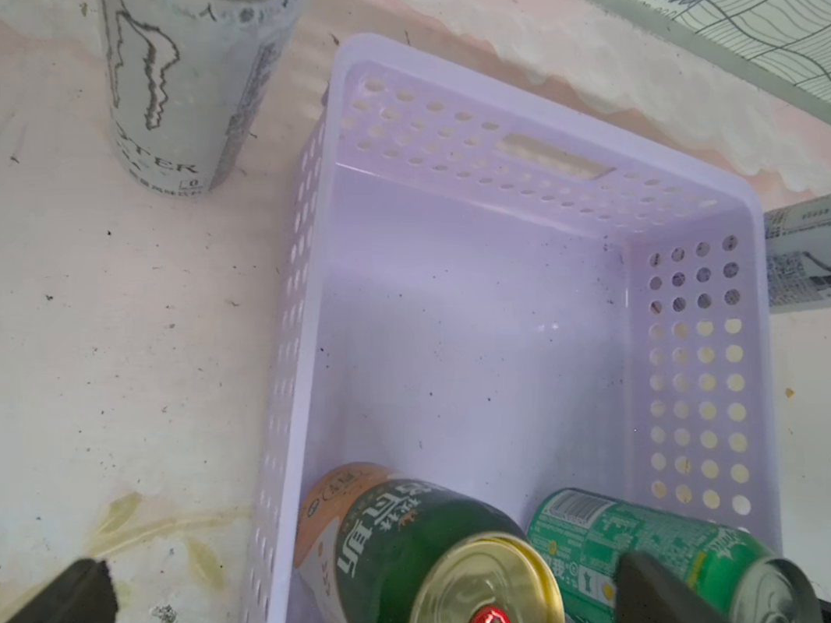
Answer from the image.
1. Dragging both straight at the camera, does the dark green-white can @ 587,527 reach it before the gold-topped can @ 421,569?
no
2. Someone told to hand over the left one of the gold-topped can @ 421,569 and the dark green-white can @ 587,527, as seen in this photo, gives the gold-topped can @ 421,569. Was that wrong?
no
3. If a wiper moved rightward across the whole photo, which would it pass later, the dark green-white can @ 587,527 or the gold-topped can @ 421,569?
the dark green-white can
